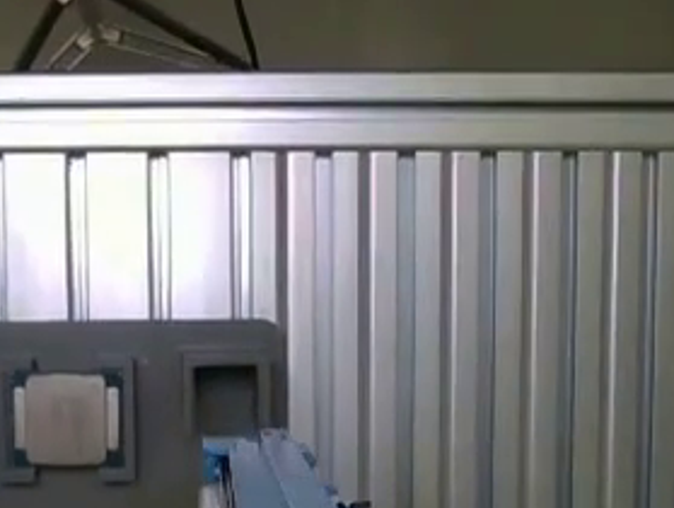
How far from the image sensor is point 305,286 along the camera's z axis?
1.527 feet

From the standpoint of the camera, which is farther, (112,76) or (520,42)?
(520,42)

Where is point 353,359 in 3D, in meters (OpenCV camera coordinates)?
(0.008, 0.051, 0.467)

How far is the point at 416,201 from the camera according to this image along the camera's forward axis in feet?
1.57

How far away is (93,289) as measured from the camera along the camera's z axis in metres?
0.45

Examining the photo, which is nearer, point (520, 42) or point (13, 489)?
point (13, 489)

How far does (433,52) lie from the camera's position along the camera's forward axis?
4.292ft

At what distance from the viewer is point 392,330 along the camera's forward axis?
0.47 metres

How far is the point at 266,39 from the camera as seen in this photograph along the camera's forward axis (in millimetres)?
1272

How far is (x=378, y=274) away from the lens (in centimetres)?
47.2

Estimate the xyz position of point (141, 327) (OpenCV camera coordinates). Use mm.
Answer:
(-92, 35, 444)

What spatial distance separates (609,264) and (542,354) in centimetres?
5.6

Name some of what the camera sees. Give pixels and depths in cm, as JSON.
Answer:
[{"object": "small square chip", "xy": [68, 422], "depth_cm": 42.3}]

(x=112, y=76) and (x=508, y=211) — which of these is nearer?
(x=112, y=76)

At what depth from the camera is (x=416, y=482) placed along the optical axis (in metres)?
0.47

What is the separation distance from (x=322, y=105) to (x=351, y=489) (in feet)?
0.61

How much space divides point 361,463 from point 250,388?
0.07m

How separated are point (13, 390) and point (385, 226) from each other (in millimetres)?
193
